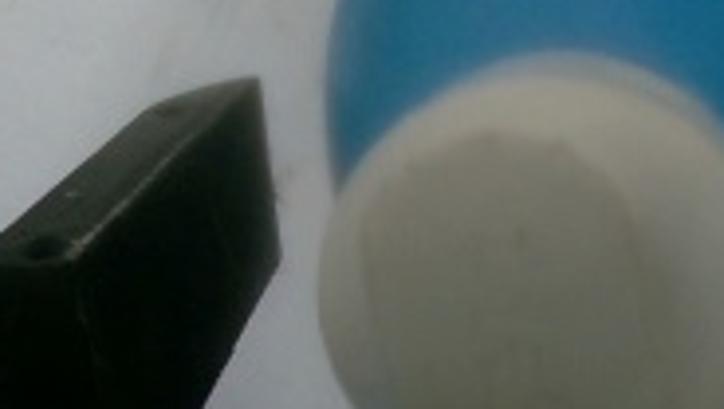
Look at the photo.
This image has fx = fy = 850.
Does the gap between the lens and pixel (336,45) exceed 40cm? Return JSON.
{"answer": false}
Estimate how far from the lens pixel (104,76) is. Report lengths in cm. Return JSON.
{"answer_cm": 28.1}
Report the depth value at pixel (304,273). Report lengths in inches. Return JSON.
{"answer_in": 11.1}
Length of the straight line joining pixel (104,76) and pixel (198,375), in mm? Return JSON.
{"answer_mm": 207}
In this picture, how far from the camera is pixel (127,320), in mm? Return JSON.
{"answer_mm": 80}
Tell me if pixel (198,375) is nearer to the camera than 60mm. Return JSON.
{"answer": false}
